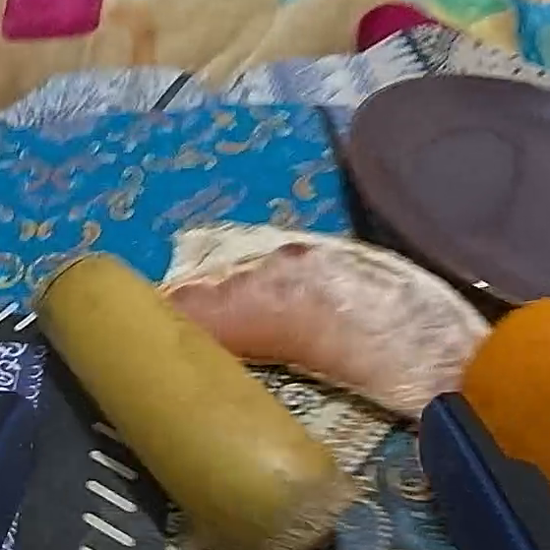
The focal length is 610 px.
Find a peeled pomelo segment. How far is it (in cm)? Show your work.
Location: (343, 311)
Opposite edges: (301, 371), (348, 239)
Apparent size = √((348 − 301)² + (371 − 239)²) = 140 px
True size ≈ 4.6 cm
Distance = focal length × true size ÷ apparent size = 610 × 4.6 ÷ 140 = 20.0 cm
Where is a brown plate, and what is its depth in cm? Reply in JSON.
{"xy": [523, 191], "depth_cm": 25.3}
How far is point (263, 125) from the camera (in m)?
0.291
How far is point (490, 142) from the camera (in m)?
0.281
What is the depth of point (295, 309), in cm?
18.7
